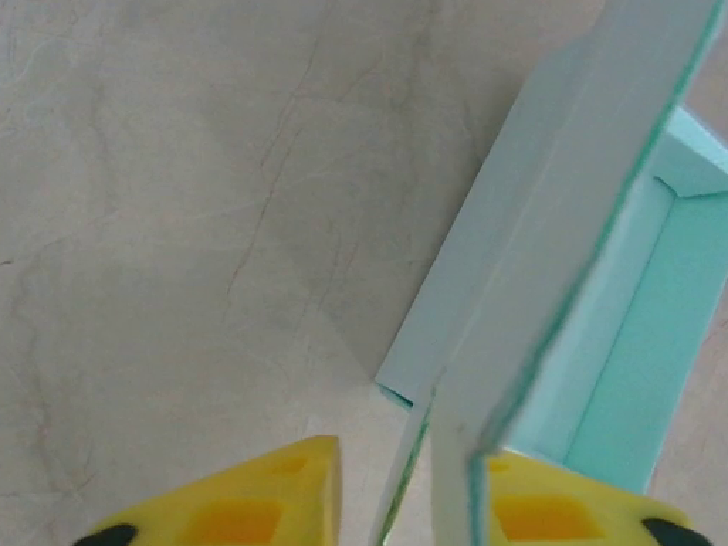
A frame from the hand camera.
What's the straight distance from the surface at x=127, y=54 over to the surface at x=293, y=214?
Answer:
7.5 centimetres
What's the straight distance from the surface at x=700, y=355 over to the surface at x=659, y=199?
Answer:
9.0 centimetres
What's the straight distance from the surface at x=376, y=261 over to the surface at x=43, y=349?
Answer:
11.3 centimetres
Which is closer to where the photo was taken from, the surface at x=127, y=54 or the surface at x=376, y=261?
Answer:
the surface at x=127, y=54
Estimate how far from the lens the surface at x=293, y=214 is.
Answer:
20.0 centimetres
